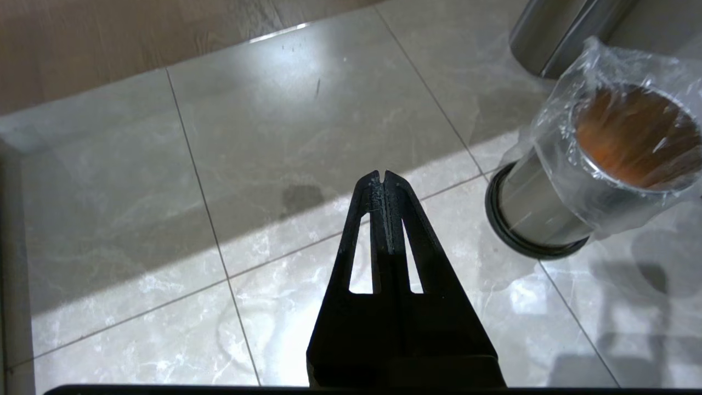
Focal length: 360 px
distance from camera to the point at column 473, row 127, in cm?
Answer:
about 88.9 cm
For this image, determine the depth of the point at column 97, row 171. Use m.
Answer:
about 0.824 m
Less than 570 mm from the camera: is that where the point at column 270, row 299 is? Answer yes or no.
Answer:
no
